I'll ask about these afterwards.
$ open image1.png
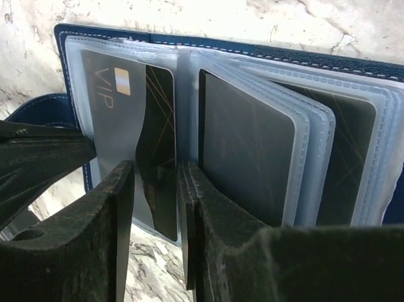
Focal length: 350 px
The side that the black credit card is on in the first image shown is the left.
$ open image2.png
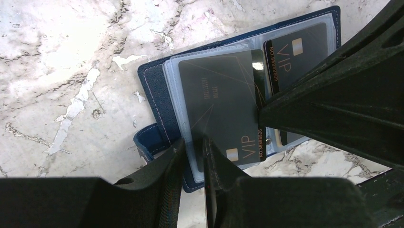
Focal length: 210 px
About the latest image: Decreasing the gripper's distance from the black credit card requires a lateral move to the right.
